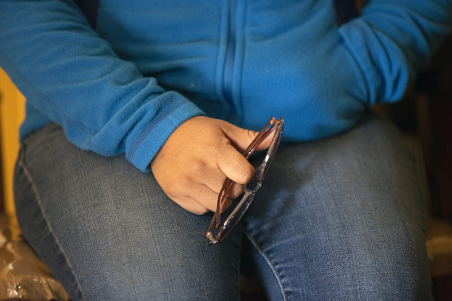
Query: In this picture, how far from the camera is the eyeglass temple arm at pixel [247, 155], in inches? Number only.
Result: 19.2
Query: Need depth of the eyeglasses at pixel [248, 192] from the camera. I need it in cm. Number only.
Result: 48.9
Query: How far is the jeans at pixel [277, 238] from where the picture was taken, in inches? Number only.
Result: 21.6
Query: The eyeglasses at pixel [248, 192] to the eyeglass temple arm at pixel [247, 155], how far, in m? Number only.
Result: 0.036
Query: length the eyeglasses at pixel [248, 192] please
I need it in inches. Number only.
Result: 5.4
